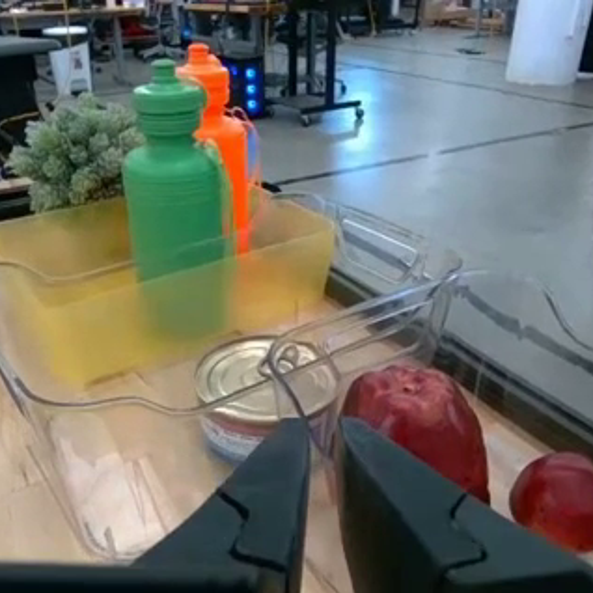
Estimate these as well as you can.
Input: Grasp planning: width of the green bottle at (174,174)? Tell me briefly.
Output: Side to side, the width of the green bottle at (174,174) is about 2.8 inches.
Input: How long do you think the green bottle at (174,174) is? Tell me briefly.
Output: At its longest, the green bottle at (174,174) measures roughly 7.6 inches.
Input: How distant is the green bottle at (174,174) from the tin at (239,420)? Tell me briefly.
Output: The 3D distance between the tin at (239,420) and the green bottle at (174,174) comes to 7.3 inches.
